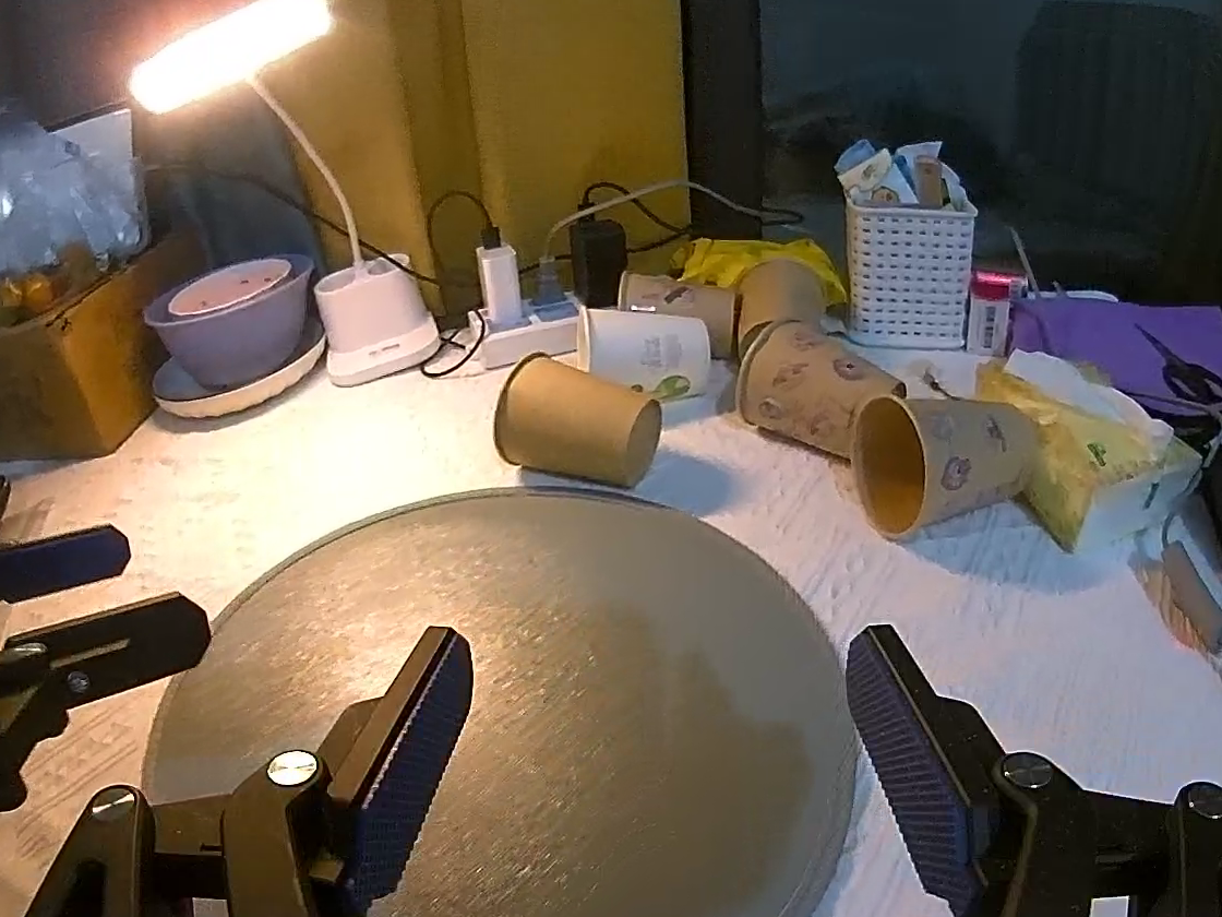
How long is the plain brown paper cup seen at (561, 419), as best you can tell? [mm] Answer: It's about 94 mm long.
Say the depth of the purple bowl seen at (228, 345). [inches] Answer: 18.5 in from the camera.
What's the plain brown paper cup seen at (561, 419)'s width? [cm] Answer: 5.9 cm wide.
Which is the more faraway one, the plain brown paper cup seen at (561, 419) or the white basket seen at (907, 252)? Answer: the white basket
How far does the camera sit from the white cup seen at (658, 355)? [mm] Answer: 433 mm.
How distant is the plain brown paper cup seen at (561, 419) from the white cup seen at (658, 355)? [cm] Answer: Straight line: 9.5 cm.
